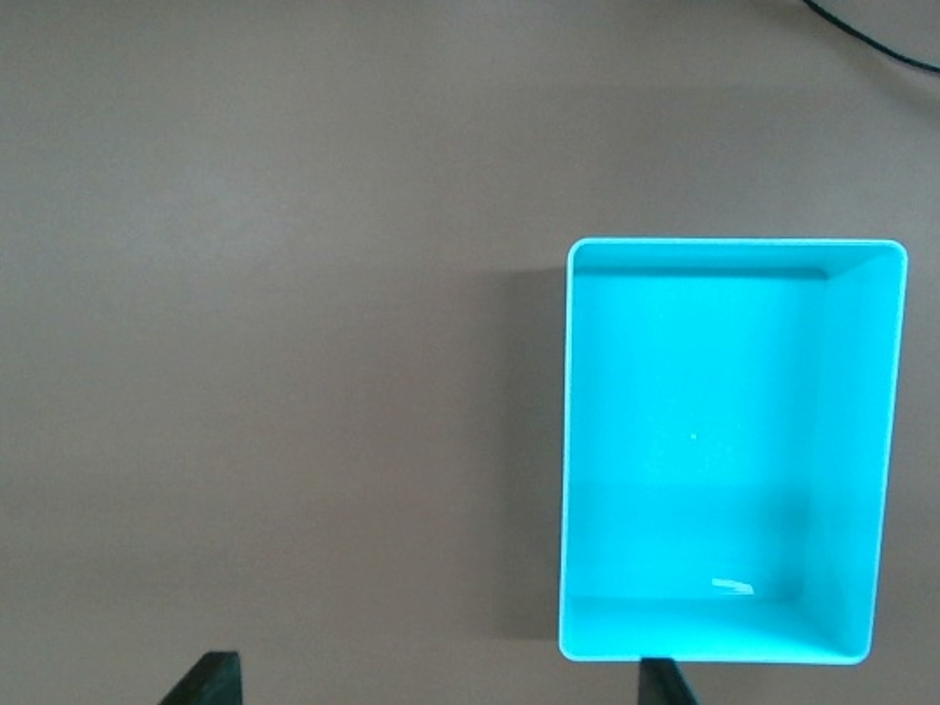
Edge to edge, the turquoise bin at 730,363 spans 25.2 cm.
